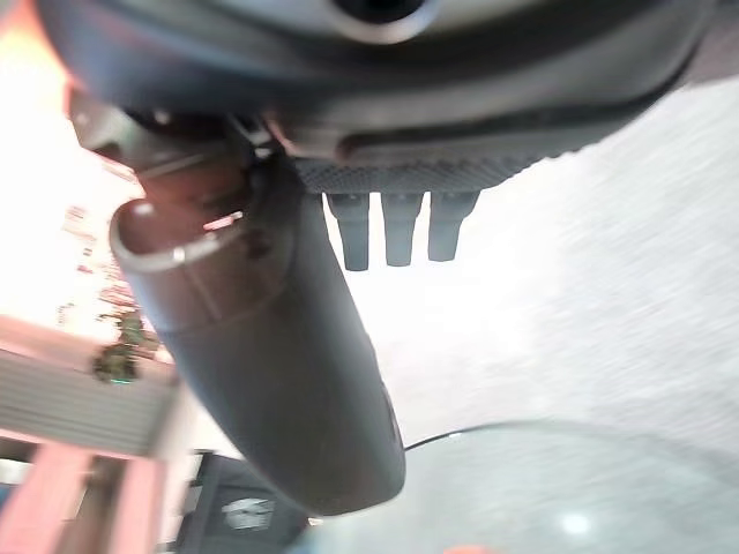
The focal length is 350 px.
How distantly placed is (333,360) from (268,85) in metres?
0.05

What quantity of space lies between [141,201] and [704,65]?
0.342 ft

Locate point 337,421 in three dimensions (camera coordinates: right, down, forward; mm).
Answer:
(-8, 31, 81)

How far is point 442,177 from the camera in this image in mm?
70

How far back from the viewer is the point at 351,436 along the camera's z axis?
8.5cm

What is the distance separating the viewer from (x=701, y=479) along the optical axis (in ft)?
0.78

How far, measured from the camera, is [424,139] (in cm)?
5.5

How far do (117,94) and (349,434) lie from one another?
7.8 centimetres

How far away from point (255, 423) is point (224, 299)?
0.03 meters

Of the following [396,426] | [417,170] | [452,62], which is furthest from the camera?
[396,426]

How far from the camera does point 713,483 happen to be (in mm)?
231

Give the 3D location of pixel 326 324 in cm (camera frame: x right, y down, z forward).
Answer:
(-0.9, 0.7, 7.1)

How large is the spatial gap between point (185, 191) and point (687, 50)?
76 mm

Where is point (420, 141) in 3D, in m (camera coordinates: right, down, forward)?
(0.008, -0.024, 0.056)

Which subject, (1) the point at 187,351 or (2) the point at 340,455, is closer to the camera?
(1) the point at 187,351

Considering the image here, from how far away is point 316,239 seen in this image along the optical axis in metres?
0.07

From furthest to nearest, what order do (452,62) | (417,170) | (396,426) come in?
1. (396,426)
2. (417,170)
3. (452,62)

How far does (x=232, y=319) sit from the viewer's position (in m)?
0.06

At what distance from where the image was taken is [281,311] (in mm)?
64

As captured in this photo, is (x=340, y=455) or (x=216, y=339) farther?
(x=340, y=455)

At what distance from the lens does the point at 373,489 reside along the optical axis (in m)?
0.10

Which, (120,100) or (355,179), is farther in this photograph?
(355,179)
